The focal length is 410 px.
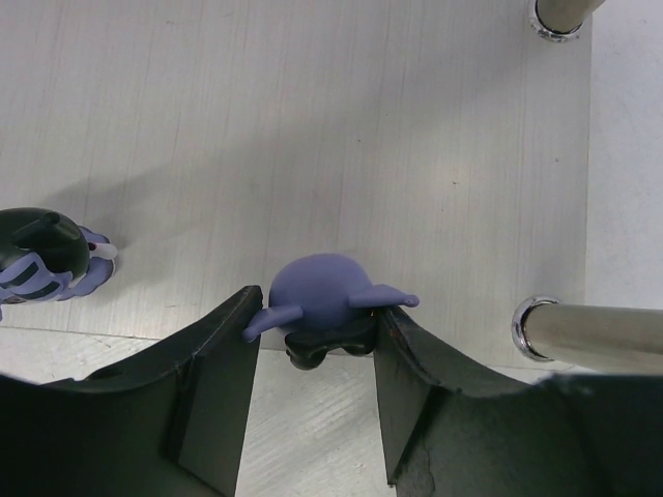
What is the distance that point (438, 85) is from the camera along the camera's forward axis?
19.7 centimetres

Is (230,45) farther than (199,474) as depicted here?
Yes

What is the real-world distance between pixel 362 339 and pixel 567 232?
0.130 meters

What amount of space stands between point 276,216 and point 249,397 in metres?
0.082

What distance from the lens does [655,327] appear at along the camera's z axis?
0.399 ft

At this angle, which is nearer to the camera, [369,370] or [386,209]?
[386,209]

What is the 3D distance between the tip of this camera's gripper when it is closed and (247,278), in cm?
4.5

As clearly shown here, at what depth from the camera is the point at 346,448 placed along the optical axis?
0.788ft

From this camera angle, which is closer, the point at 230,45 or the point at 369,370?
the point at 230,45

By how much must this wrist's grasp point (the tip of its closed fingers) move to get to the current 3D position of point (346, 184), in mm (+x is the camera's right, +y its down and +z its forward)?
(13, -49, 39)

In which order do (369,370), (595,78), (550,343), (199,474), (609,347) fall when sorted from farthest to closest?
(595,78), (369,370), (550,343), (609,347), (199,474)

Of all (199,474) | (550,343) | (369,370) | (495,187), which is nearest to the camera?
(199,474)

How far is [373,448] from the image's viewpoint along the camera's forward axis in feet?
0.792

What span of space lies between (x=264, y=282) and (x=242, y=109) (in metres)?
0.080

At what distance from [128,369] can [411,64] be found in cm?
18.3

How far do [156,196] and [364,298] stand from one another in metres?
0.109

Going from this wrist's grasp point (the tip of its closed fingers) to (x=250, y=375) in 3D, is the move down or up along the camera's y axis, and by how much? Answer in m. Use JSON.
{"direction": "down", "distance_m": 0.022}

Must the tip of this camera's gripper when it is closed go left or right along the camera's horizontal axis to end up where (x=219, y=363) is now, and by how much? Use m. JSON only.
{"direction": "left", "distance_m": 0.021}

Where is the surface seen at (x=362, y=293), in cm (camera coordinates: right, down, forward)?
(1.1, 1.3, 13.1)

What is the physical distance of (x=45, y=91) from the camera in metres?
0.180

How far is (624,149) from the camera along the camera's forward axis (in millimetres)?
273

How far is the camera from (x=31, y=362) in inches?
8.61

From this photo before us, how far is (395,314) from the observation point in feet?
0.391

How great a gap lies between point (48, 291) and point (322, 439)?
0.566 ft

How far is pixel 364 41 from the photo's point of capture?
0.195 meters

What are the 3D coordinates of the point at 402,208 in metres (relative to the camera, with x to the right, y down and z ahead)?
(0.034, -0.021, 0.190)

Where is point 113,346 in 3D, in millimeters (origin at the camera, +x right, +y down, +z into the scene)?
(-122, 53, 228)
